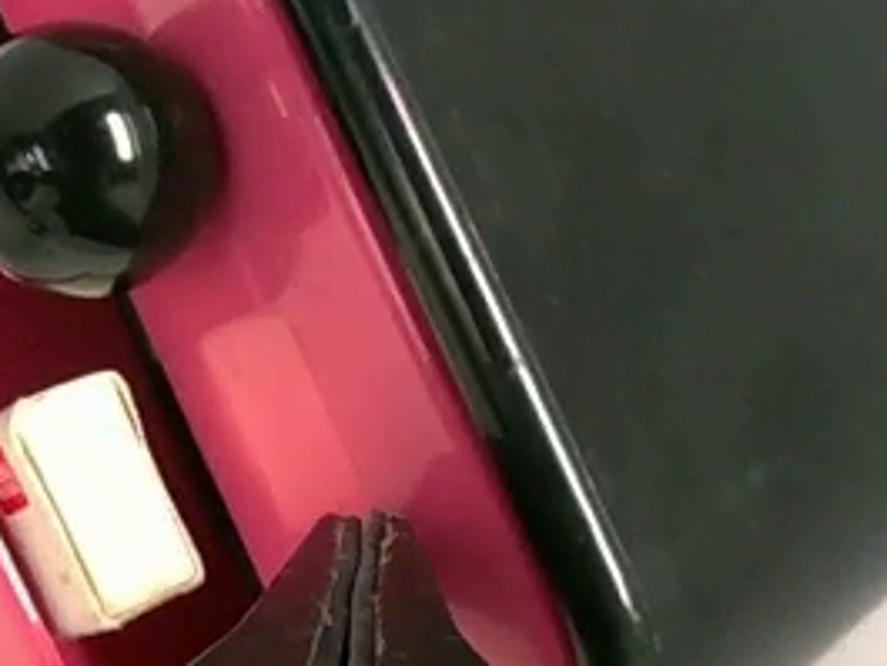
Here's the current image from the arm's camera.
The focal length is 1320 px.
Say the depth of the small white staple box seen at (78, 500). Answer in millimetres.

~162 millimetres

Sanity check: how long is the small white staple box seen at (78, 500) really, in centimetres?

~3.0 centimetres

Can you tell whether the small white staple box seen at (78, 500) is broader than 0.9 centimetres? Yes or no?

yes

